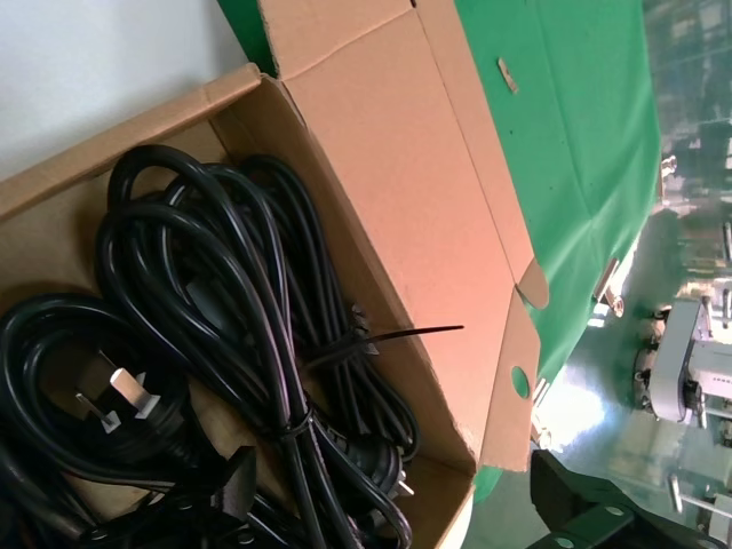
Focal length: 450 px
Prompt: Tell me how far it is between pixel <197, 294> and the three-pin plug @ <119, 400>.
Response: roughly 1.7 inches

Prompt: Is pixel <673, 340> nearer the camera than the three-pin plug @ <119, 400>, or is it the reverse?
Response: the three-pin plug @ <119, 400>

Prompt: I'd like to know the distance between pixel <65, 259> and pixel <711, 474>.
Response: roughly 216.3 inches

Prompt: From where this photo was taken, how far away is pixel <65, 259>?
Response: roughly 6.6 inches

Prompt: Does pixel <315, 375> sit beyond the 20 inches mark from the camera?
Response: no

